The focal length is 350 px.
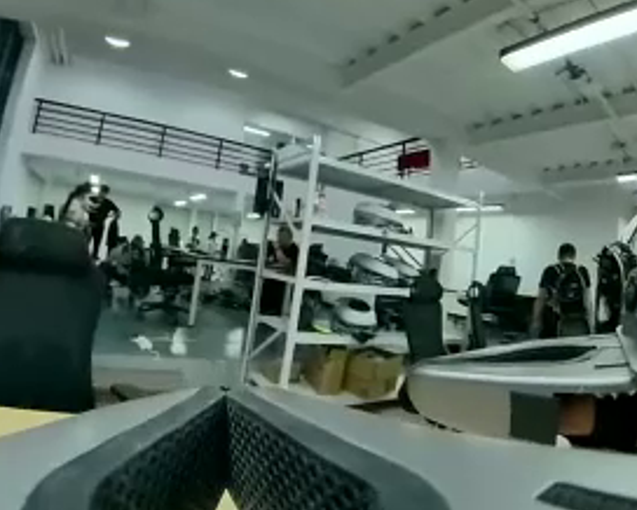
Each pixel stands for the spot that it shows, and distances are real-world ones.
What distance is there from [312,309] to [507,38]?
234.2 cm

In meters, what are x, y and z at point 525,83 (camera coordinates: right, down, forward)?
(1.844, -1.396, 2.787)

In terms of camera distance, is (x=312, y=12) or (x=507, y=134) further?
(x=507, y=134)

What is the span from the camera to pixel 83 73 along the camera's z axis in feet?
11.72

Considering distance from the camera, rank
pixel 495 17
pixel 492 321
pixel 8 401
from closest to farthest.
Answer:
pixel 8 401
pixel 495 17
pixel 492 321

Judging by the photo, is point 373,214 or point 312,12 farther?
point 373,214

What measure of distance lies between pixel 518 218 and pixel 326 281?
4985mm

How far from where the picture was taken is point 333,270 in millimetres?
2596

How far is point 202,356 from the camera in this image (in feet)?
8.51

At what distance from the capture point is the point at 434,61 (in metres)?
2.65

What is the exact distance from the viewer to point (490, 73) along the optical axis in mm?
2717

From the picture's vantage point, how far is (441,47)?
8.024 ft

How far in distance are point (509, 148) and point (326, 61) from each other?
2768 millimetres

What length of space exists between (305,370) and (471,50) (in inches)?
105.92

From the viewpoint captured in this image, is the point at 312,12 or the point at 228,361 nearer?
the point at 312,12

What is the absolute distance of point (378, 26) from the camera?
7.376ft

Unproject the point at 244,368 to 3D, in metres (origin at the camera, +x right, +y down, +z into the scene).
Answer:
(-0.527, 0.867, 2.602)

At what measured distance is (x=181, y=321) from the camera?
3.50 m

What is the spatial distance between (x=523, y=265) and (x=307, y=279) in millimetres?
5092

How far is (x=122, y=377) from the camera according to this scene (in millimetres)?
1996

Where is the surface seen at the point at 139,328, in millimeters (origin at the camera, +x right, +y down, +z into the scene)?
(-1557, 697, 2867)

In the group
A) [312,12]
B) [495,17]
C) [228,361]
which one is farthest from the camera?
[228,361]

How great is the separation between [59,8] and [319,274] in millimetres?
2632
